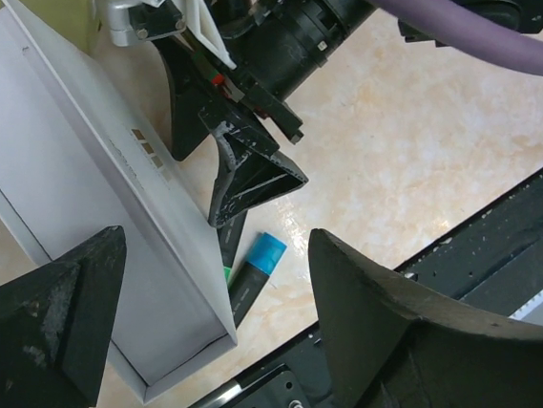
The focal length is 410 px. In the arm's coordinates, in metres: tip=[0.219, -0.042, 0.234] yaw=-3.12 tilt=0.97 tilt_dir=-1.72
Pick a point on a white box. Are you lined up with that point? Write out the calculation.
White box: pixel (65, 158)
Spot straight below the gripper: (153, 228)
Offset right in the picture ≈ -0.053 m
Offset up in the picture ≈ 0.029 m
Picture right, in the arm's axes = (cos(yaw), sin(yaw)) = (cos(-3.12), sin(-3.12)) = (-1.000, -0.022)
Picture up, in the arm's axes = (-sin(yaw), cos(yaw)) = (0.022, -1.000)
Move = offset right × picture right + offset up × picture up = -0.053 × (-1.000, -0.022) + 0.029 × (0.022, -1.000) = (0.054, -0.028) m
Target = tip + move = (0.219, -0.042) + (0.054, -0.028) = (0.273, -0.070) m
Distance to move = √(0.054² + (-0.028)²) = 0.061 m
Lined up (within 0.02 m)? 0.061 ≥ 0.02, so no
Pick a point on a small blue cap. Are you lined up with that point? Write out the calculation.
Small blue cap: pixel (267, 252)
Spot straight below the gripper: (153, 228)
Offset right in the picture ≈ 0.103 m
Offset up in the picture ≈ -0.021 m
Picture right, in the arm's axes = (cos(yaw), sin(yaw)) = (cos(-3.12), sin(-3.12)) = (-1.000, -0.022)
Picture up, in the arm's axes = (-sin(yaw), cos(yaw)) = (0.022, -1.000)
Move = offset right × picture right + offset up × picture up = 0.103 × (-1.000, -0.022) + (-0.021) × (0.022, -1.000) = (-0.103, 0.019) m
Target = tip + move = (0.219, -0.042) + (-0.103, 0.019) = (0.116, -0.023) m
Distance to move = √((-0.103)² + 0.019²) = 0.105 m
Lined up (within 0.02 m)? 0.105 ≥ 0.02, so no
